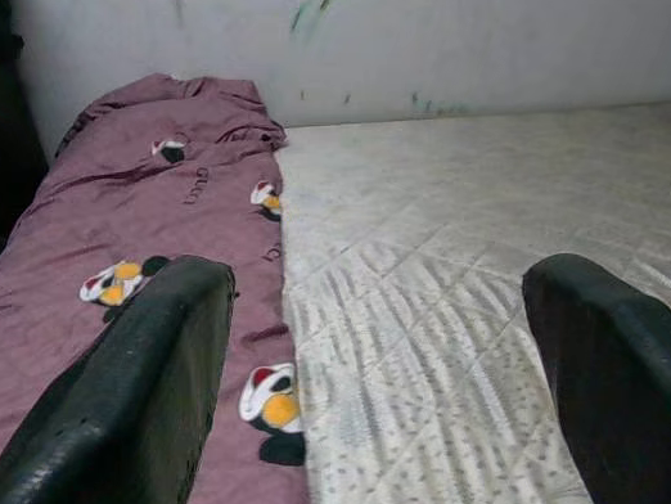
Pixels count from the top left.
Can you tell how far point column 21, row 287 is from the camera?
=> 76.3 cm
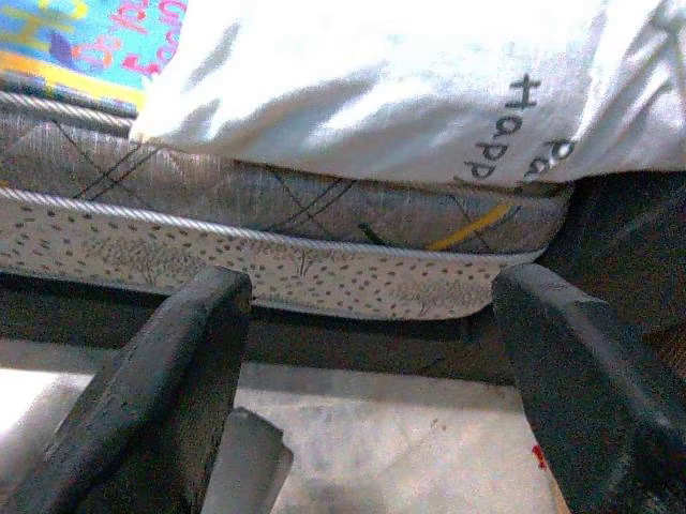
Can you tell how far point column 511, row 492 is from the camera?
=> 64.7 cm
